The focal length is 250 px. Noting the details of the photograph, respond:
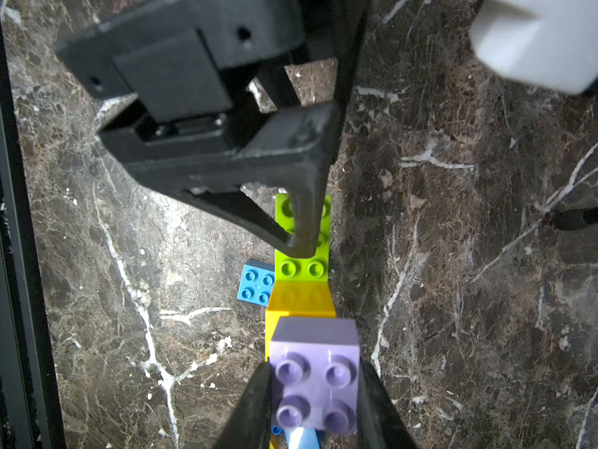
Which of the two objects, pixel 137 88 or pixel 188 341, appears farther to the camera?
pixel 188 341

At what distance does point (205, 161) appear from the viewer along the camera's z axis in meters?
0.069

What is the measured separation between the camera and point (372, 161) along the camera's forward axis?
23.4cm

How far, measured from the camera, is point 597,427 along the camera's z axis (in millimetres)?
269

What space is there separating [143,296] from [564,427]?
0.481m

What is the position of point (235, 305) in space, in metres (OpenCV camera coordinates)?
(-0.063, 0.076, 0.253)

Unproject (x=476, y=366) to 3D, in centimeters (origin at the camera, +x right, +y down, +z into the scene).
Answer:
(19.2, 14.3, 26.0)

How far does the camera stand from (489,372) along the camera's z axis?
10.27 inches

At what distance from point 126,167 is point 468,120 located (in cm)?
26.7

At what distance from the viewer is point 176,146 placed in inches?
2.67

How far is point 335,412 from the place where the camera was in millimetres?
82

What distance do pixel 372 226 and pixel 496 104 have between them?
153 mm

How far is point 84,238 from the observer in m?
0.247

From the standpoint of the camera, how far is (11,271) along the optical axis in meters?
0.253

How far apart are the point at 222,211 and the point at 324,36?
0.065m

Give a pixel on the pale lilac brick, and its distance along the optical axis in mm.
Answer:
(316, 372), 85 mm

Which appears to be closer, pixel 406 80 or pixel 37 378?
pixel 406 80
